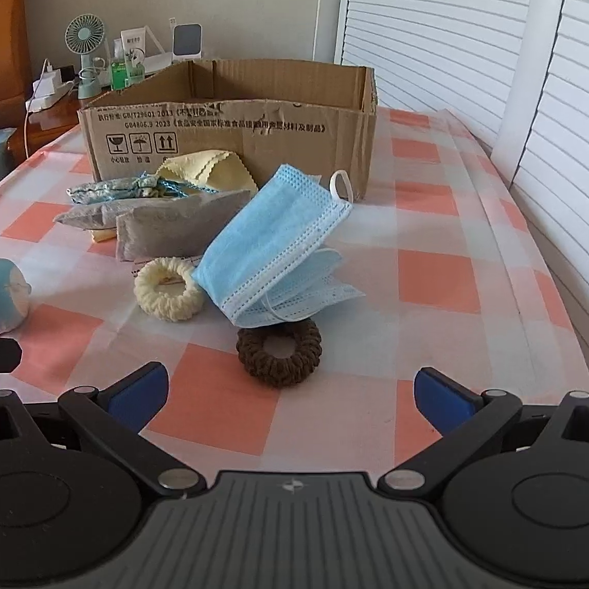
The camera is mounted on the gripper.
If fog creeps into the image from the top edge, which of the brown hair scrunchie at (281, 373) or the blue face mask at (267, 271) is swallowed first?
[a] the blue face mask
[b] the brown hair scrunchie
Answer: a
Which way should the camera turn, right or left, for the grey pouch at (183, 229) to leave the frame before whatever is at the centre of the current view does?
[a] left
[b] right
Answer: b
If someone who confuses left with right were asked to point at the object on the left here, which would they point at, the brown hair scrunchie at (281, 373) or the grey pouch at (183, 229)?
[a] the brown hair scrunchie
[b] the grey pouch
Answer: a
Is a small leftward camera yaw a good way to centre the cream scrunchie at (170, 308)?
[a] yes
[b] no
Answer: a
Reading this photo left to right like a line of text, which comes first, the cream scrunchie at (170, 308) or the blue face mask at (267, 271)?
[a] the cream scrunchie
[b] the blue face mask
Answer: a
